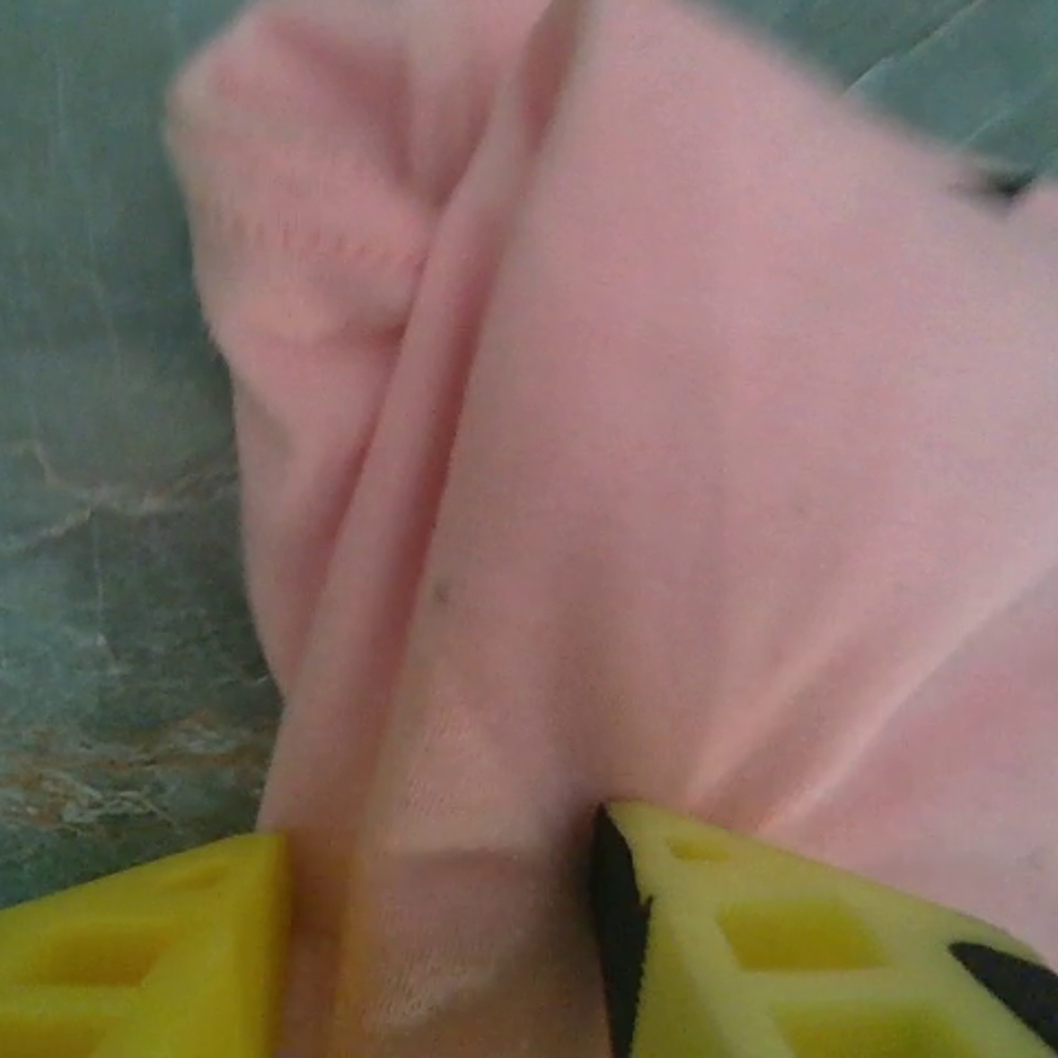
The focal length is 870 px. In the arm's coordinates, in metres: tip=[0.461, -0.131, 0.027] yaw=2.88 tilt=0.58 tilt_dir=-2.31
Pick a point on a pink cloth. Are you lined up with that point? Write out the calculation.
Pink cloth: at (693, 450)
Where the gripper would land: (438, 849)
Error right in the picture ≈ 0.033 m
Error up in the picture ≈ 0.045 m
Picture right, in the arm's axes = (cos(yaw), sin(yaw)) = (cos(2.88), sin(2.88)) = (-0.966, 0.259)
Picture up, in the arm's axes = (-sin(yaw), cos(yaw)) = (-0.259, -0.966)
Move = error right × picture right + error up × picture up = 0.033 × (-0.966, 0.259) + 0.045 × (-0.259, -0.966) = (-0.044, -0.035) m
New position = tip + move = (0.461, -0.131) + (-0.044, -0.035) = (0.417, -0.166) m
Length of the move = √((-0.044)² + (-0.035)²) = 0.056 m
Lined up (within 0.02 m)? 0.056 ≥ 0.02, so no
